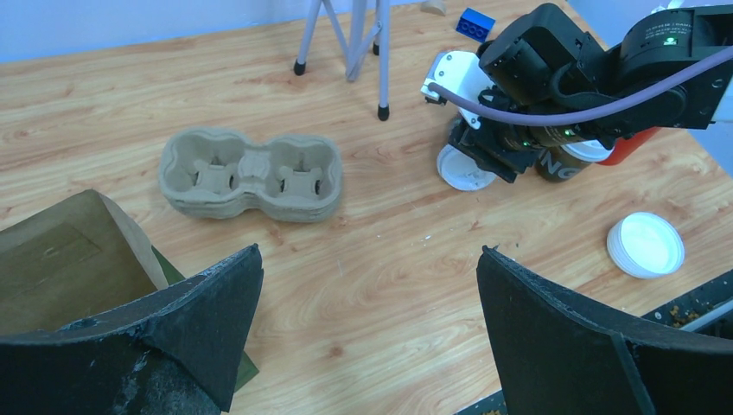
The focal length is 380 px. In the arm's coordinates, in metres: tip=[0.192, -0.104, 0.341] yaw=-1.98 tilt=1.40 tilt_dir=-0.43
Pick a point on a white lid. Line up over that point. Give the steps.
White lid: at (459, 170)
Spot straight below the gripper: (339, 363)
Offset right in the image: about 0.160 m
Offset up in the image: about 0.262 m
Image right, in the arm's axes = (cos(yaw), sin(yaw)) = (cos(-1.98), sin(-1.98)) = (-0.398, -0.917)
Image up, in the arm's axes = (-sin(yaw), cos(yaw)) = (0.917, -0.398)
Move = offset right * image right + offset up * image up = 0.160 * (-0.398, -0.917) + 0.262 * (0.917, -0.398) = (0.177, -0.251) m
Target = tip + move = (0.192, -0.104) + (0.177, -0.251) = (0.369, -0.355) m
Distance to move = sqrt(0.177^2 + (-0.251)^2) = 0.307 m
Lined up already (within 0.02 m)? 0.307 >= 0.02, so no
